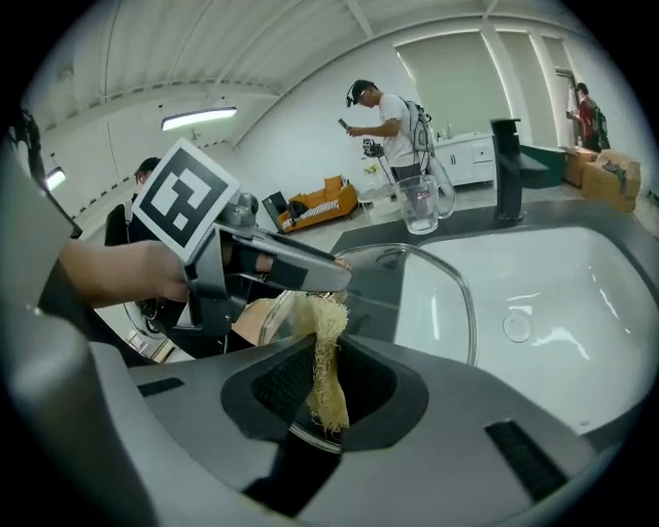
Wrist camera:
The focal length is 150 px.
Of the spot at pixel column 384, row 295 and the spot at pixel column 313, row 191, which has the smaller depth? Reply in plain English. Looking at the spot at pixel column 384, row 295 and the spot at pixel column 313, row 191, what sits nearer the lens is the spot at pixel column 384, row 295.
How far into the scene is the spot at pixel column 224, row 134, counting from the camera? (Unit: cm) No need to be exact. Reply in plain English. From the viewpoint of this photo, the spot at pixel column 224, row 134 is 257 cm away.
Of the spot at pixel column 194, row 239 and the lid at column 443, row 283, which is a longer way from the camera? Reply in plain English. Given the spot at pixel column 194, row 239 and the lid at column 443, row 283, the farther one from the lens is the lid at column 443, row 283.
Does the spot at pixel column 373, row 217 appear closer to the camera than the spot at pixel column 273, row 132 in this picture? yes
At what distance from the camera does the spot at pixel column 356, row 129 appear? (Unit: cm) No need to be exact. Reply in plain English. The spot at pixel column 356, row 129 sits 96 cm from the camera.
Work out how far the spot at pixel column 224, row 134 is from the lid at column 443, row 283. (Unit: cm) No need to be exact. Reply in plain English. The real-world distance between the spot at pixel column 224, row 134 and the lid at column 443, row 283 is approximately 455 cm.
